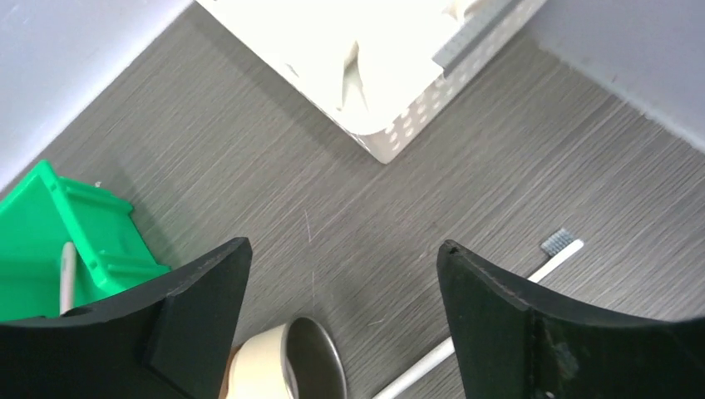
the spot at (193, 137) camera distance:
36.4 cm
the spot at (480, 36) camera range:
21.5 cm
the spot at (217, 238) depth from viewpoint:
32.6 cm
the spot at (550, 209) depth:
25.0 cm
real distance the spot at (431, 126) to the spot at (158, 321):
25.4 cm
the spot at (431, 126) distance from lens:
29.1 cm
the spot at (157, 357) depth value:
7.9 cm
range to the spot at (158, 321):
7.9 cm
